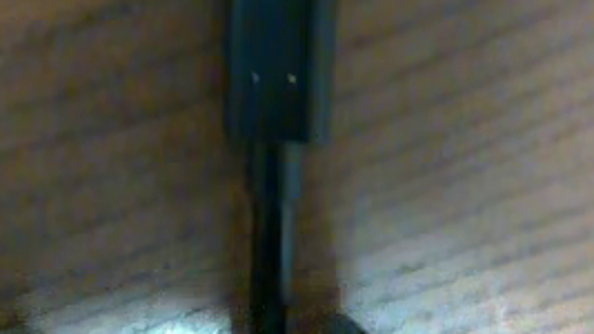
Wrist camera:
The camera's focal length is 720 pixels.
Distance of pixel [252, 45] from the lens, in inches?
3.1 inches
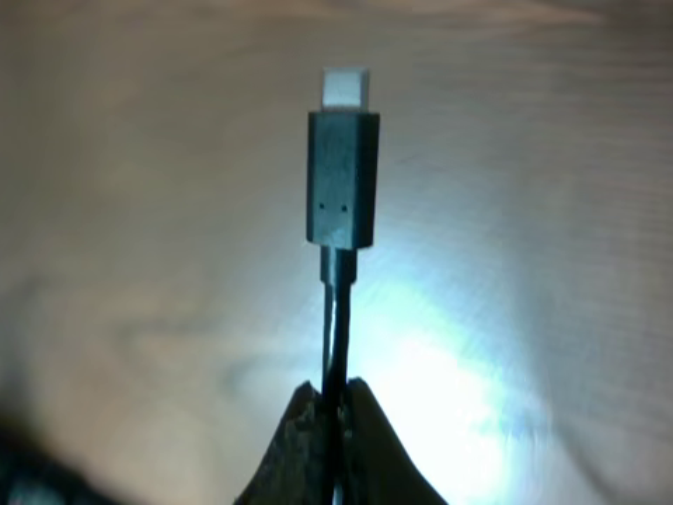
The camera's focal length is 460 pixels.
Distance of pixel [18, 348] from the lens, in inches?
15.4 inches
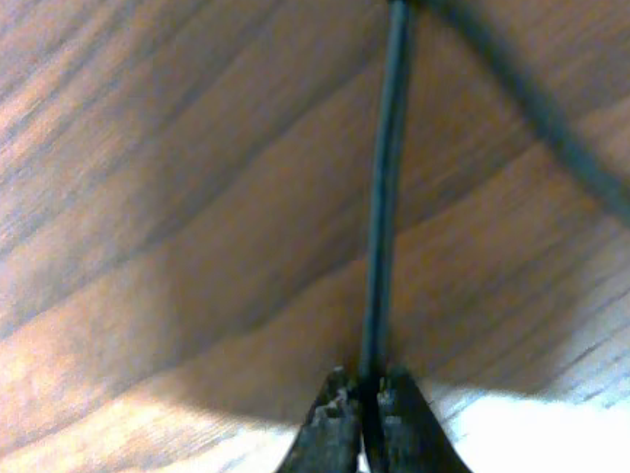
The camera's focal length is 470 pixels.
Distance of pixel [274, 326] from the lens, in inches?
3.9 inches
